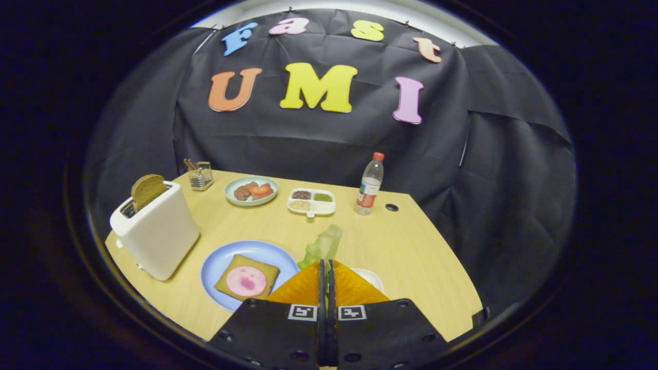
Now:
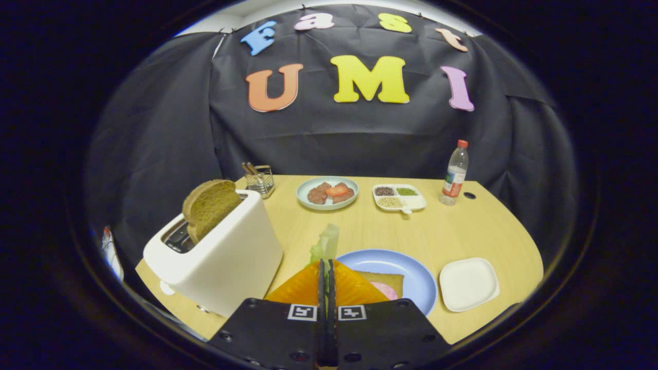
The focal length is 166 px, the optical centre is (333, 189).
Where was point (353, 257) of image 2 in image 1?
[245, 245]
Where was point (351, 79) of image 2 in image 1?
[299, 87]
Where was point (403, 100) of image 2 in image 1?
[344, 110]
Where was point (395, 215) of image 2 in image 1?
[301, 217]
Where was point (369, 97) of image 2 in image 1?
[312, 105]
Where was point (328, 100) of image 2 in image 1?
[275, 105]
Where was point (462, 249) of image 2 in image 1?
[354, 257]
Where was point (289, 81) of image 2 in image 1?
[245, 84]
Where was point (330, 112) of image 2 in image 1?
[275, 117]
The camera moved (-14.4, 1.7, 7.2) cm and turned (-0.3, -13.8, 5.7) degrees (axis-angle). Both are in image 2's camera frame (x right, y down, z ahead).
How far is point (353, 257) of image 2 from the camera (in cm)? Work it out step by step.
Match in image 1: (245, 245)
Lens distortion: too large to triangulate
Estimated depth ≈ 27.8 cm
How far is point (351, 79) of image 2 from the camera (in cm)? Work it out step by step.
Match in image 1: (299, 87)
Lens distortion: too large to triangulate
Estimated depth ≈ 60.5 cm
